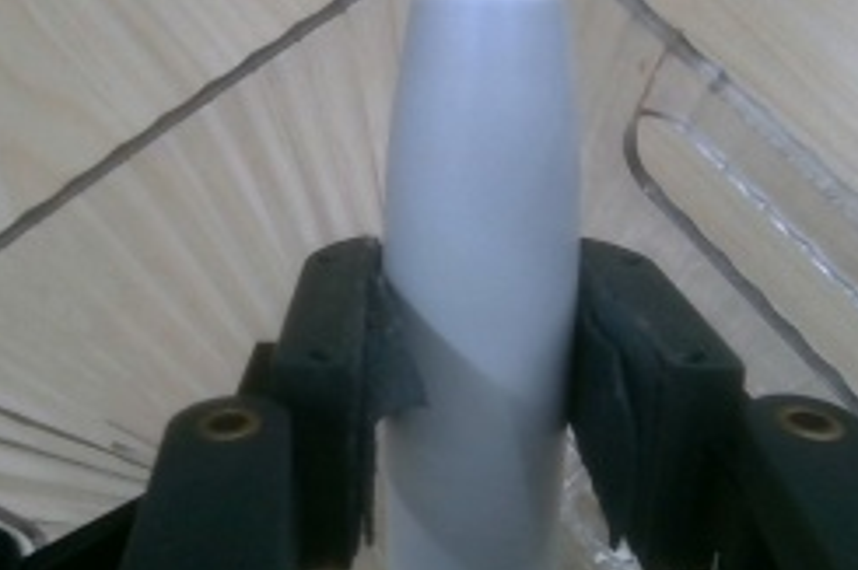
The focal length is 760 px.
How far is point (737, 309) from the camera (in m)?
0.19
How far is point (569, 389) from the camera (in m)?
0.09
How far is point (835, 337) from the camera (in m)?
0.19
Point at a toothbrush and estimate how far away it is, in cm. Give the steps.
Location: (481, 148)
Edges: (386, 248), (576, 248)
Size in pixels = 576 - 386 = 190 px
True size ≈ 2.2 cm
Depth = focal length · true size / size in pixels = 760 · 2.2 / 190 = 8.8 cm
